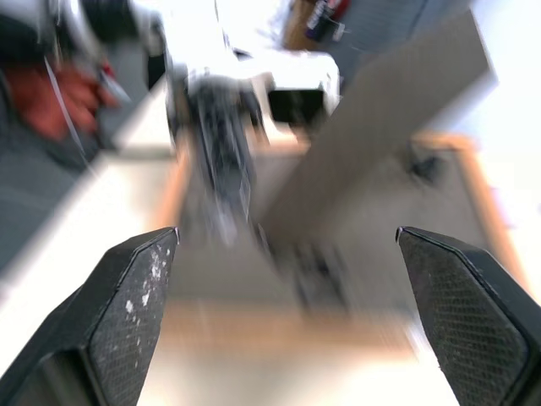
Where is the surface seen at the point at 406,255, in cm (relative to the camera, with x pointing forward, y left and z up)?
(10.1, -4.3, -1.6)

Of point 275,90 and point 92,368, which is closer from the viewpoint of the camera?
point 92,368

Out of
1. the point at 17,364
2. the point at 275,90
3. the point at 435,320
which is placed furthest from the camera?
the point at 275,90

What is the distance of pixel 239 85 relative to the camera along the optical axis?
7.73 inches

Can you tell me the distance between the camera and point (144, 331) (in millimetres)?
75

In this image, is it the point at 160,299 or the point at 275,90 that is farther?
the point at 275,90

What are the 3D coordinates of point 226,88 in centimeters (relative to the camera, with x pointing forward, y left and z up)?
(19.0, 2.2, 6.5)

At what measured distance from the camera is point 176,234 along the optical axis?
0.105 meters

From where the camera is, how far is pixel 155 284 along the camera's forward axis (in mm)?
82

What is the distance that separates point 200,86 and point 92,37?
0.477 ft

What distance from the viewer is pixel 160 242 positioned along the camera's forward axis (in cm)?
8.8

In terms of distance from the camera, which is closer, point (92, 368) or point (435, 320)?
point (92, 368)

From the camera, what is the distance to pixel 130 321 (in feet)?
0.222

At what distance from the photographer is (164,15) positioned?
0.237 m

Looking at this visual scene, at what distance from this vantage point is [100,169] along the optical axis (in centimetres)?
36.1

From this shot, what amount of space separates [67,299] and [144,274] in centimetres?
1.6

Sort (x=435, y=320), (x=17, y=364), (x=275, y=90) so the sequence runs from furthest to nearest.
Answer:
(x=275, y=90), (x=435, y=320), (x=17, y=364)

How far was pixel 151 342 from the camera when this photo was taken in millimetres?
80

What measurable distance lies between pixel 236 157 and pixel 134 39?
172 millimetres

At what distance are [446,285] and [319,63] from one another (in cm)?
18.0

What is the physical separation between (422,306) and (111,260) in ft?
0.263

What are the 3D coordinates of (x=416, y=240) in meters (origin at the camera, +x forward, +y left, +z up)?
(0.092, -0.042, -0.011)

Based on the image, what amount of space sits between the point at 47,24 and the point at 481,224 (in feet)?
1.186
